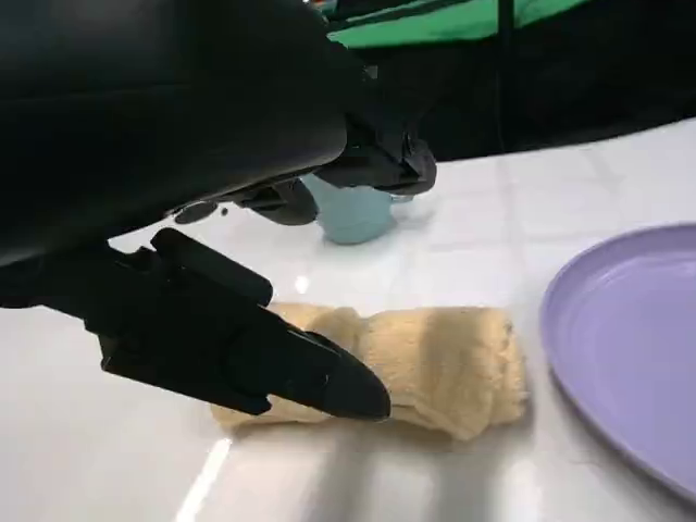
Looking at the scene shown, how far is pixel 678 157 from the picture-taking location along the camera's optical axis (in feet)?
1.28

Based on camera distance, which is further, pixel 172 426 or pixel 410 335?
pixel 172 426

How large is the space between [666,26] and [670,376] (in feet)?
2.05

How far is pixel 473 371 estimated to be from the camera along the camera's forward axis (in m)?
0.20

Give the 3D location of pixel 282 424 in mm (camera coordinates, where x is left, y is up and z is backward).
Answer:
(43, -98, -256)

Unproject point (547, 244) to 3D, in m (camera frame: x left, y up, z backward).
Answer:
(-0.152, 0.015, -0.334)

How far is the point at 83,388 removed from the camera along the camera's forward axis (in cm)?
33.4

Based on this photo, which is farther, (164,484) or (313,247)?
(313,247)

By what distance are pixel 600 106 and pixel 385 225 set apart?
1.643 feet

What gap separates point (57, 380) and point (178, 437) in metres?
0.16

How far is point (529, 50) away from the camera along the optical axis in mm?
668

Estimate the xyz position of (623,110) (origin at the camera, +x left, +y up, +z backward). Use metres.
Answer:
(-0.428, 0.243, -0.672)

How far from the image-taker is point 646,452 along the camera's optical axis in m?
0.18

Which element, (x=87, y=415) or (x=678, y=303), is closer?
(x=678, y=303)

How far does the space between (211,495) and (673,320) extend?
0.27 meters

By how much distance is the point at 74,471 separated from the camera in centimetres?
26.7

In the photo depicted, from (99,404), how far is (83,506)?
0.278 ft

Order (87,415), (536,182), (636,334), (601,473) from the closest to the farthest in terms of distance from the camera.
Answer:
(601,473) < (636,334) < (87,415) < (536,182)

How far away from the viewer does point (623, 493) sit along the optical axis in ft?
0.59

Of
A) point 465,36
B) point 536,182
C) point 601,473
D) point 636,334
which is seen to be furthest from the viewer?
point 465,36

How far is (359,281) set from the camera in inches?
14.14

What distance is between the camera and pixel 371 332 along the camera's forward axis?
0.733 feet

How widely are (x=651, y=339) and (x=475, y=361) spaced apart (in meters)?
0.11
